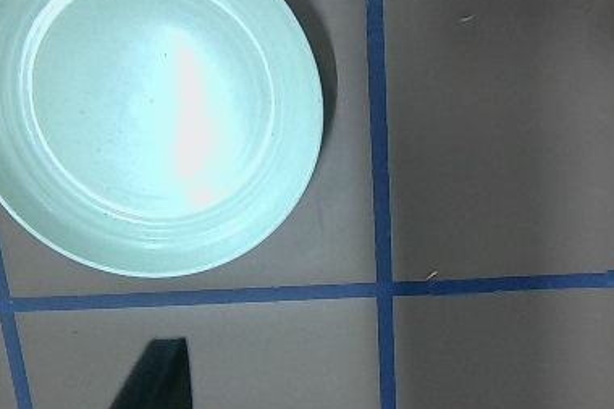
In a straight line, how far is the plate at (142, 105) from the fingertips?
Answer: 312 mm
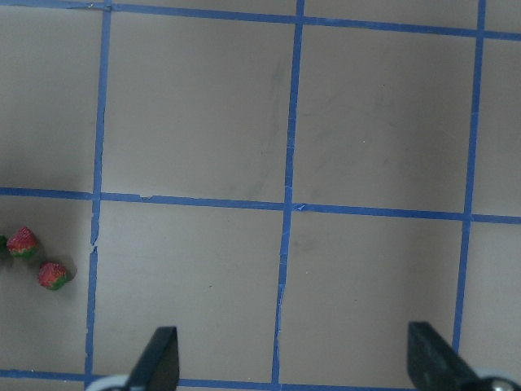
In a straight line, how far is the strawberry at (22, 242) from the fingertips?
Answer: 418 mm
